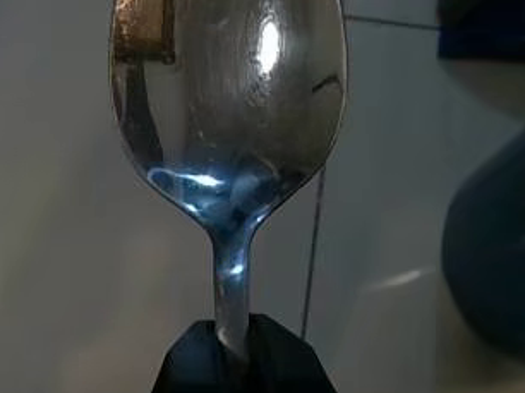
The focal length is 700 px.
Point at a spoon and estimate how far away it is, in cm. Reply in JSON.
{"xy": [225, 30], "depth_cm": 11.2}
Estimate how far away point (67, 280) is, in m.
0.65
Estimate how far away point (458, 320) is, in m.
0.64
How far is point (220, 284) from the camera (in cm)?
10.6
